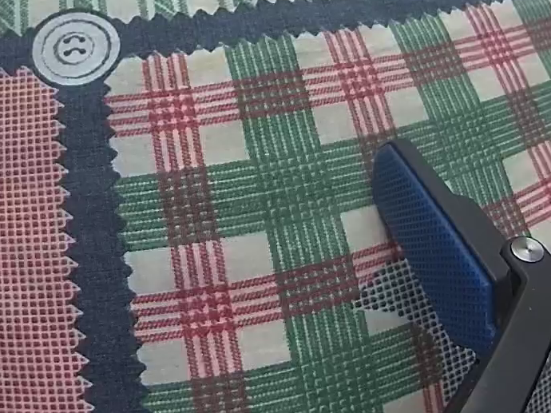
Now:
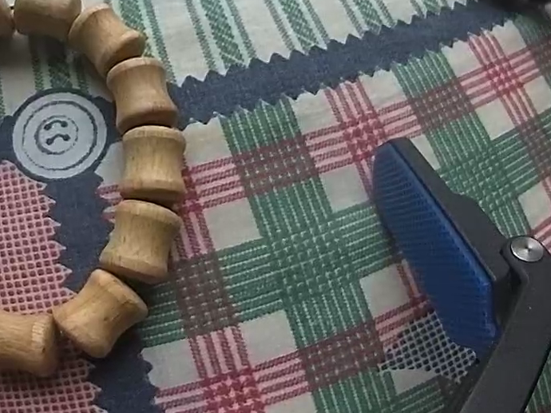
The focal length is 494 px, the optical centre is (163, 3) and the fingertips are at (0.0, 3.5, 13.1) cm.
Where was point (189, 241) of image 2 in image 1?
[182, 153]
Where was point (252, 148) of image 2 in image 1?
[252, 76]
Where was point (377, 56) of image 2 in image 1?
[376, 12]
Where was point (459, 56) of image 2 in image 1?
[456, 22]
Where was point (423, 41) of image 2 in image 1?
[422, 5]
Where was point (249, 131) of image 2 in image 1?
[251, 60]
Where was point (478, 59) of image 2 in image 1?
[474, 28]
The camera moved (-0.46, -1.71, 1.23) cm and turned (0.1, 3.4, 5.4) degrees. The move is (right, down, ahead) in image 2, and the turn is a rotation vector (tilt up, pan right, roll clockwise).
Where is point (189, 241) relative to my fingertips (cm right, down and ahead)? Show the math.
In image 1: (182, 153)
Lens distortion: too large to triangulate
Depth ~ 10.0 cm
Right of the camera ~ 0.6 cm
Down from the camera ~ 5.2 cm
From the fingertips = (right, down, depth) - fingertips = (0.6, 5.2, 10.0) - (0.0, 3.5, 13.1) = (0.6, 1.7, -3.1) cm
Would the fingertips close on that exact spot? maybe
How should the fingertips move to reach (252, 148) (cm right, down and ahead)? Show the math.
In image 1: (252, 76)
Lens distortion: small
Without the rotation = (252, 76) rotated by (-0.1, -3.4, -5.4) degrees = (229, 69)
Parallax in y = 69 - 148 = -79 px
Pixels from centre = 69 - 3 = 66 px
Depth = (focal length * move down - pixels from centre * move ahead) / parallax = (494 * (-1.71) - 66 * 1.23) / (-79) = (-844.74 - 81.18) / (-79) = -925.92 / (-79) = 11.7 cm
Right of the camera ~ 2.2 cm
Down from the camera ~ 3.6 cm
From the fingertips = (right, down, depth) - fingertips = (2.2, 3.6, 11.7) - (0.0, 3.5, 13.1) = (2.2, 0.1, -1.4) cm
Would the fingertips close on that exact spot? maybe
